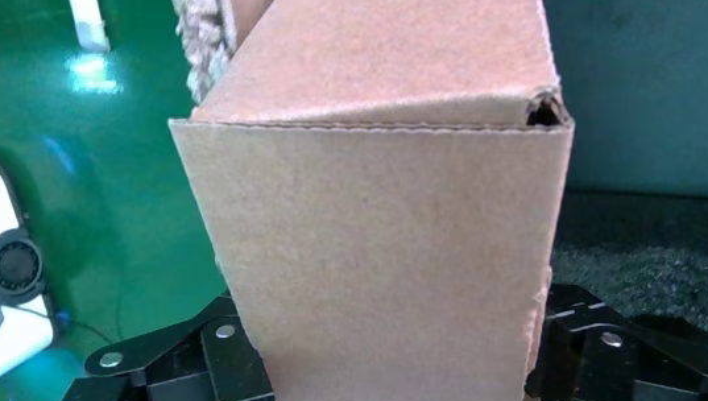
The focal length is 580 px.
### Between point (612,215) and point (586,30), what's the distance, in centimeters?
~11.3 centimeters.

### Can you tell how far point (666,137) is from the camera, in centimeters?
~34.8 centimeters.

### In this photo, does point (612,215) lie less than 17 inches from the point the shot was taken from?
Yes.

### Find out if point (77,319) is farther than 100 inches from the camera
No.

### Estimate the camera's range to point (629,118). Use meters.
~0.354 meters.

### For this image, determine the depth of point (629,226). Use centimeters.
~31.8 centimeters.

